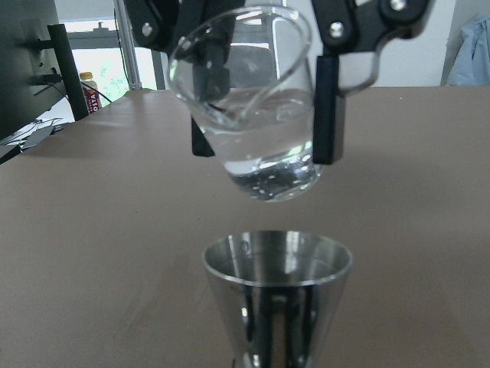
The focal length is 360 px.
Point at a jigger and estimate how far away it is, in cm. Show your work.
Location: (278, 322)
Endpoints: (215, 299), (339, 299)
Apparent span = 339 - 215 = 124 px
Real span ≈ 3.7 cm
Depth = focal length * real span / apparent span = 360 * 3.7 / 124 = 10.7 cm
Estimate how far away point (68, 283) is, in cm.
38.4
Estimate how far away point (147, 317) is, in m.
0.34
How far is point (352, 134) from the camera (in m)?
0.75
